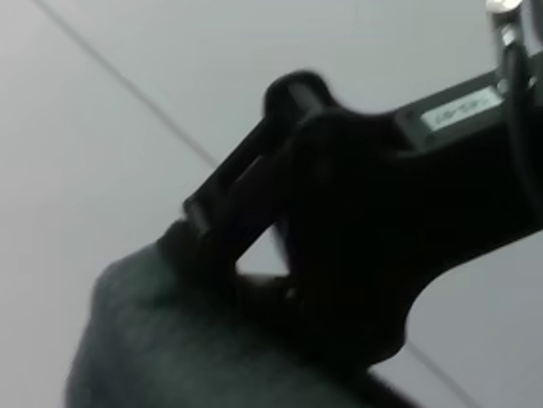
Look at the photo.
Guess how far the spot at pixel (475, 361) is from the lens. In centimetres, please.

64.6

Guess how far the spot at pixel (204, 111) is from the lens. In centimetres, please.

74.1

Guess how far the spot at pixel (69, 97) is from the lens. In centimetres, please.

72.4

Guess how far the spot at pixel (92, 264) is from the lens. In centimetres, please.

64.1

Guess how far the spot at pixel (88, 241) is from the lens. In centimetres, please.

65.2

